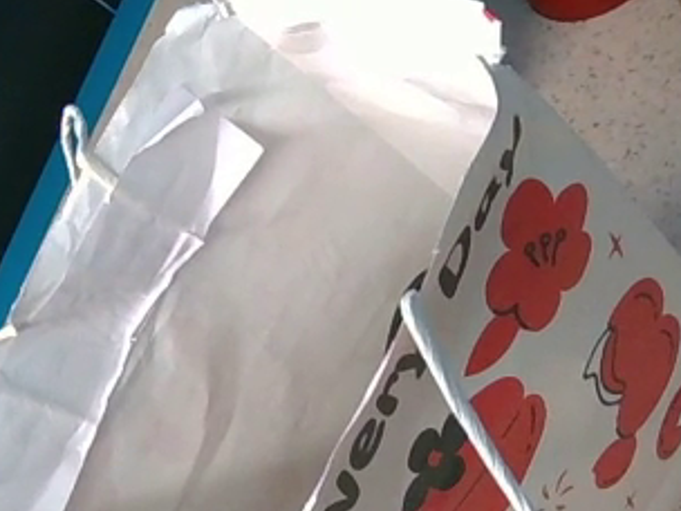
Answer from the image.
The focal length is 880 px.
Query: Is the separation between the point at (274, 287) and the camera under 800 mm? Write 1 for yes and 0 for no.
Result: 1
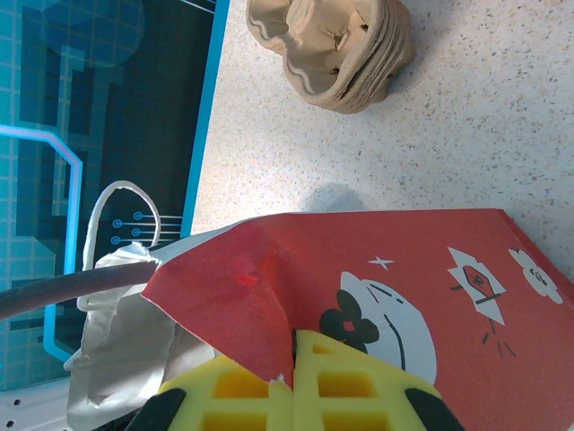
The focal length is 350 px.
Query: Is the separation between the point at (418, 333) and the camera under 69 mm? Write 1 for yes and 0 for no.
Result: 0
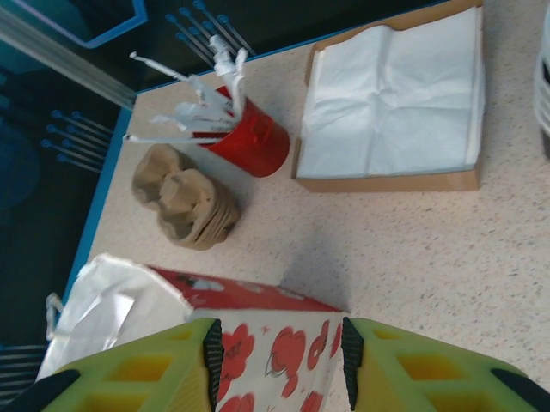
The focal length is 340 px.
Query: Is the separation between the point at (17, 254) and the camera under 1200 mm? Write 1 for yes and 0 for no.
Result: 1
